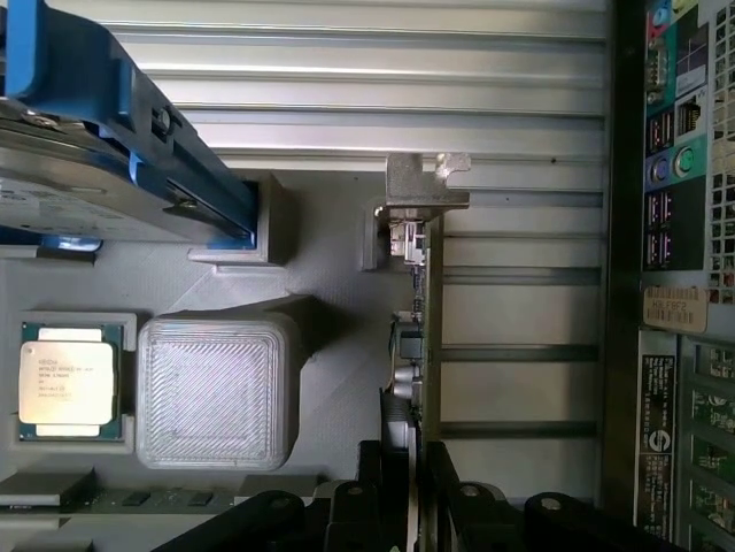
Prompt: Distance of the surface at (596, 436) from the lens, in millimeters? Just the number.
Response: 224

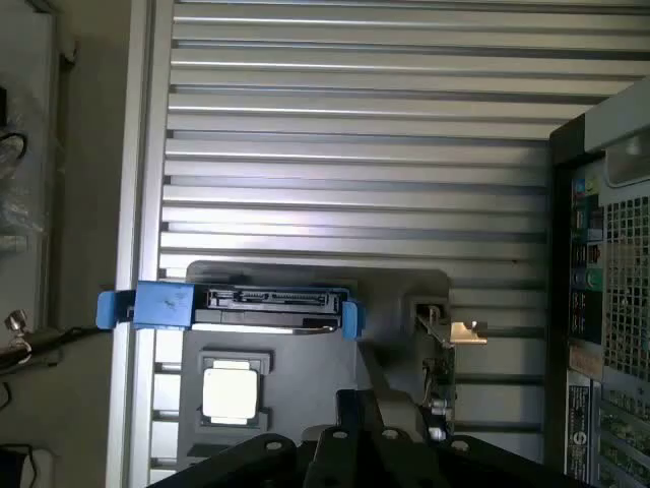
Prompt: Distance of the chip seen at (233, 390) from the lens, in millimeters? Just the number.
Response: 313

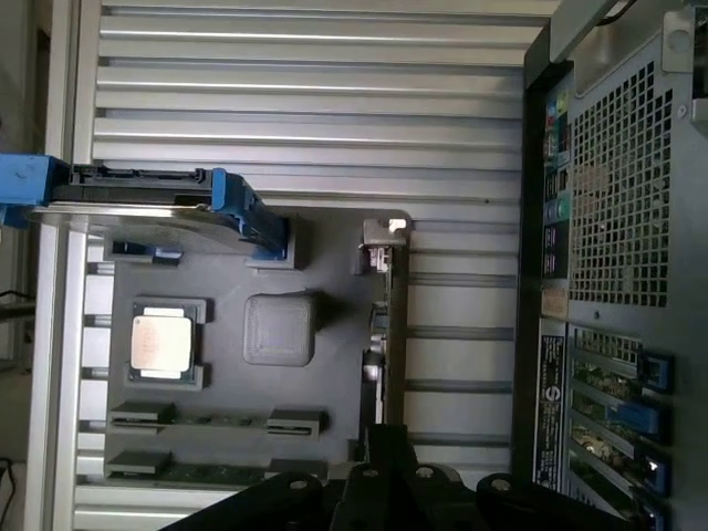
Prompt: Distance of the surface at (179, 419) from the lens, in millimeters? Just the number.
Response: 303

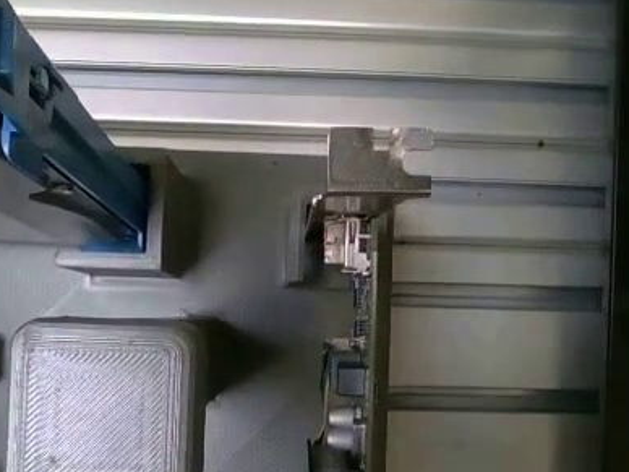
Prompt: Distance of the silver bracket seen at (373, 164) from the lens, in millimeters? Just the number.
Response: 119

